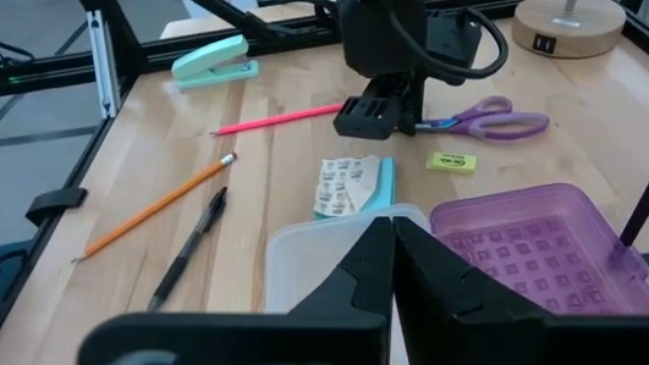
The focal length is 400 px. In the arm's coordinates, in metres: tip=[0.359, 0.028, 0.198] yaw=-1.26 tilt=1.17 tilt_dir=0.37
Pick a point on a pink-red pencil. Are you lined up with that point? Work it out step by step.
Pink-red pencil: at (223, 131)
Spot straight below the gripper: below the picture
Error right in the picture ≈ -0.201 m
Error up in the picture ≈ 0.316 m
Picture right, in the arm's axes = (cos(yaw), sin(yaw)) = (cos(-1.26), sin(-1.26)) = (0.306, -0.952)
Picture up, in the arm's axes = (-sin(yaw), cos(yaw)) = (0.952, 0.306)
Move = error right · picture right + error up · picture up = -0.201 · (0.306, -0.952) + 0.316 · (0.952, 0.306) = (0.239, 0.288) m
Goal = tip + move = (0.359, 0.028) + (0.239, 0.288) = (0.598, 0.316) m
Length of the move = √(0.239² + 0.288²) = 0.374 m
Lined up (within 0.02 m)? 0.374 ≥ 0.02, so no
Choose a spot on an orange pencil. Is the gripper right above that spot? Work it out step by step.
Orange pencil: at (229, 158)
Spot straight below the gripper: below the picture
Error right in the picture ≈ -0.180 m
Error up in the picture ≈ 0.263 m
Picture right, in the arm's axes = (cos(yaw), sin(yaw)) = (cos(-1.26), sin(-1.26)) = (0.306, -0.952)
Picture up, in the arm's axes = (-sin(yaw), cos(yaw)) = (0.952, 0.306)
Move = error right · picture right + error up · picture up = -0.180 · (0.306, -0.952) + 0.263 · (0.952, 0.306) = (0.195, 0.252) m
Goal = tip + move = (0.359, 0.028) + (0.195, 0.252) = (0.554, 0.280) m
Length of the move = √(0.195² + 0.252²) = 0.319 m
Lined up (within 0.02 m)? 0.319 ≥ 0.02, so no
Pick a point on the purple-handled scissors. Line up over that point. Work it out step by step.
Purple-handled scissors: at (489, 114)
Spot straight below the gripper: below the picture
Error right in the picture ≈ 0.118 m
Error up in the picture ≈ 0.301 m
Picture right, in the arm's axes = (cos(yaw), sin(yaw)) = (cos(-1.26), sin(-1.26)) = (0.306, -0.952)
Picture up, in the arm's axes = (-sin(yaw), cos(yaw)) = (0.952, 0.306)
Move = error right · picture right + error up · picture up = 0.118 · (0.306, -0.952) + 0.301 · (0.952, 0.306) = (0.323, -0.020) m
Goal = tip + move = (0.359, 0.028) + (0.323, -0.020) = (0.682, 0.008) m
Length of the move = √(0.323² + (-0.020)²) = 0.324 m
Lined up already (within 0.02 m)? 0.324 ≥ 0.02, so no
